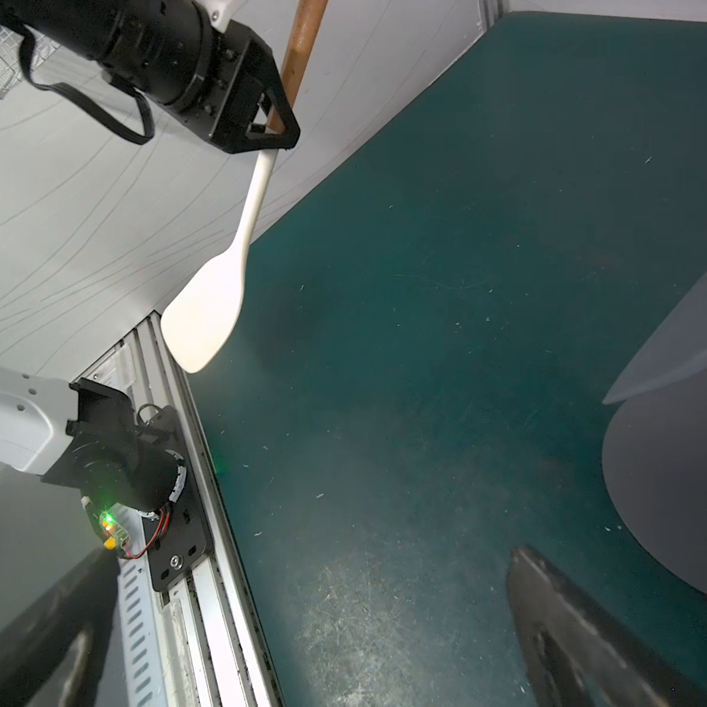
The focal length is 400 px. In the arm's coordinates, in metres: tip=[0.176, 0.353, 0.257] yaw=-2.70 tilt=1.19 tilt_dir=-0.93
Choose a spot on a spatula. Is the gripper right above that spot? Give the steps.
Spatula: at (210, 311)
Where the gripper would land: (470, 651)
Gap right in the image ≈ -0.163 m
Gap up in the image ≈ 0.244 m
Image right, in the arm's axes = (cos(yaw), sin(yaw)) = (cos(-2.70), sin(-2.70)) = (-0.904, -0.427)
Image up, in the arm's axes = (-sin(yaw), cos(yaw)) = (0.427, -0.904)
Move = gap right × image right + gap up × image up = -0.163 × (-0.904, -0.427) + 0.244 × (0.427, -0.904) = (0.252, -0.151) m
Goal = tip + move = (0.176, 0.353) + (0.252, -0.151) = (0.428, 0.202) m
Distance to move = √(0.252² + (-0.151)²) = 0.294 m
Lined up (within 0.02 m)? 0.294 ≥ 0.02, so no
